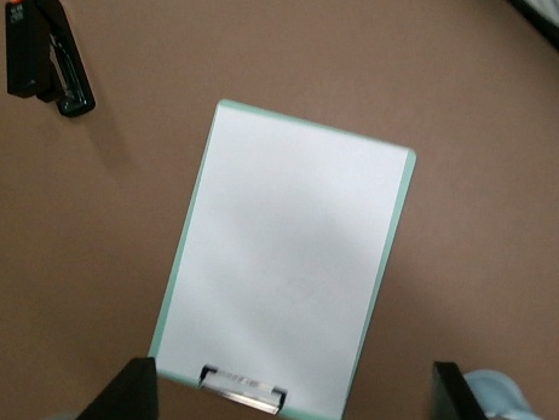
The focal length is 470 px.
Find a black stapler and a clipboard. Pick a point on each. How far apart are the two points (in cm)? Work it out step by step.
Black stapler: at (46, 52), depth ~ 47.2 cm
Clipboard: at (283, 268), depth ~ 50.1 cm
Offset in the image plane ~ 32.7 cm
Depth offset = 50.1 - 47.2 = 2.9 cm
Total distance = sqrt(offset in the image plane**2 + depth offset**2) = sqrt(32.7**2 + 2.9**2) = 32.8 cm
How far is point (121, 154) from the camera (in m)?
0.522
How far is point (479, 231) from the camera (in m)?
0.483
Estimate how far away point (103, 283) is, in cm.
52.3
